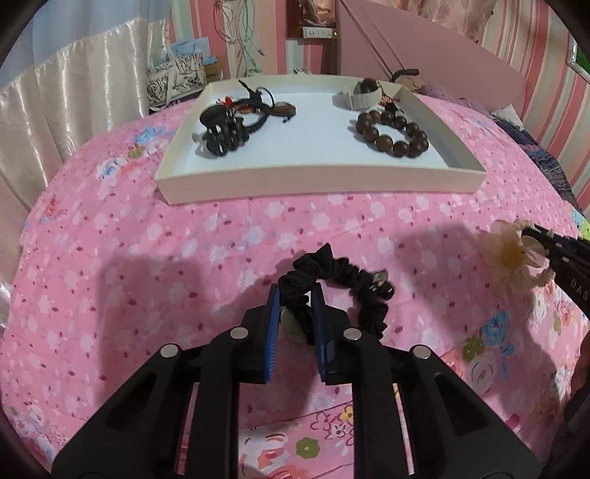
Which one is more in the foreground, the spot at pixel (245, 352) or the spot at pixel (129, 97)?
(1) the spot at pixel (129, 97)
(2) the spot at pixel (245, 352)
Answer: (2) the spot at pixel (245, 352)
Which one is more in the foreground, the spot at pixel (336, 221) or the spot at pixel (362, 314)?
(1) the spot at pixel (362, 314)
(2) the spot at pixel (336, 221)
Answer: (1) the spot at pixel (362, 314)
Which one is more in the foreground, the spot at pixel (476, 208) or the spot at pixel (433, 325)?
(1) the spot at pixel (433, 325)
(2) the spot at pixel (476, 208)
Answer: (1) the spot at pixel (433, 325)
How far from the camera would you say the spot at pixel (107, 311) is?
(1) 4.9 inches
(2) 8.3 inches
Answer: (1) 4.9 inches
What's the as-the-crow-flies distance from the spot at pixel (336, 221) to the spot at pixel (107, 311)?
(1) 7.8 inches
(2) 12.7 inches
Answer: (1) 7.8 inches
